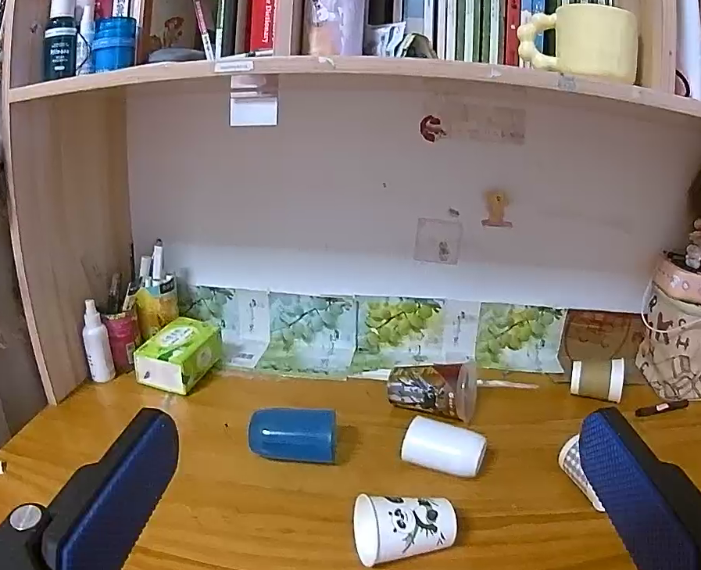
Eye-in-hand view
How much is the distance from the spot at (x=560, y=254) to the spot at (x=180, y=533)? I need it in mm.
681 millimetres

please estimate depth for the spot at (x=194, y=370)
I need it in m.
About 0.689 metres.

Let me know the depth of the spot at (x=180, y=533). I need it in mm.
I'd estimate 426 millimetres.

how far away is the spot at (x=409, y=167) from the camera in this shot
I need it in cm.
It's 72.7 centimetres away.

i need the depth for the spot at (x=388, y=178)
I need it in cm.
73.7 centimetres or so.

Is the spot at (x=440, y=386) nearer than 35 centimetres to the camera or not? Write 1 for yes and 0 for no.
0

